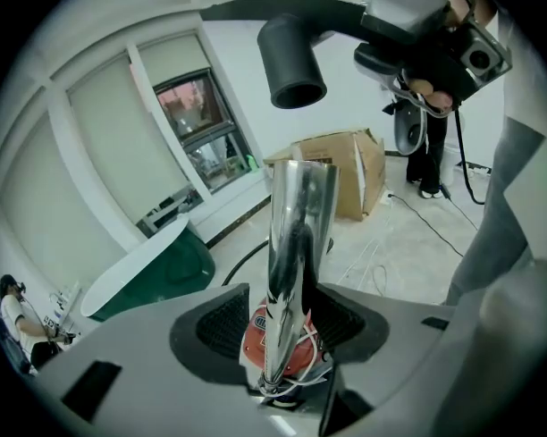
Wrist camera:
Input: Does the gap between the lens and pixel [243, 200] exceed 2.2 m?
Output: no
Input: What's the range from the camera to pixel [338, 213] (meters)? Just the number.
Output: 1.09
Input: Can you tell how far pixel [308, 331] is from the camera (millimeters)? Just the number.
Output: 259
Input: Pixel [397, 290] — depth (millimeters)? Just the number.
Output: 497
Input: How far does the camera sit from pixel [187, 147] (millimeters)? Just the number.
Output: 1262
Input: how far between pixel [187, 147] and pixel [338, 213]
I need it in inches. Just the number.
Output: 67
